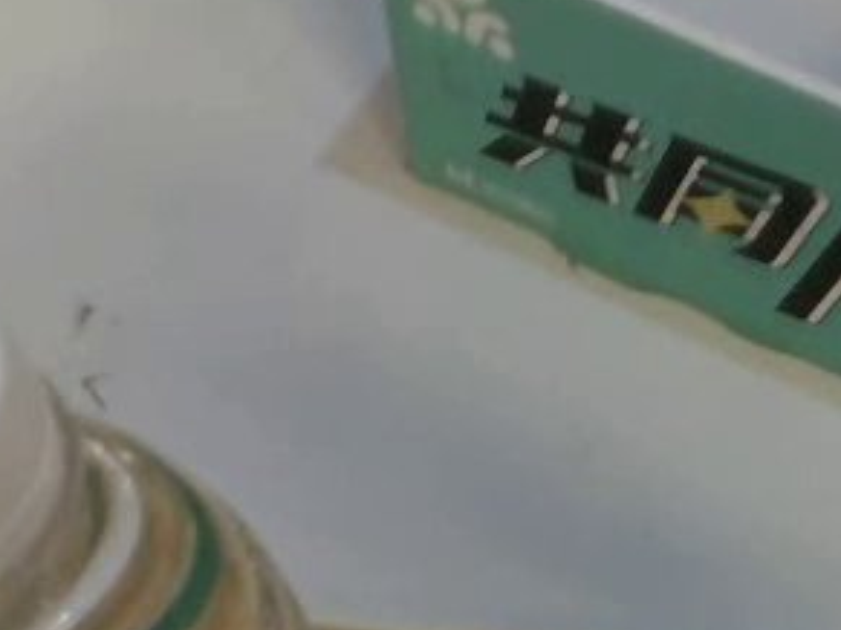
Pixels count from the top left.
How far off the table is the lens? 32.1 centimetres.
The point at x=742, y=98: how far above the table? 7.1 centimetres.
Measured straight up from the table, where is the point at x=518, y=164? 2.3 centimetres.
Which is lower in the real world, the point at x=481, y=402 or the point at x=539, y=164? The point at x=481, y=402.
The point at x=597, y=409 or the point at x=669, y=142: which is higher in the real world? The point at x=669, y=142.
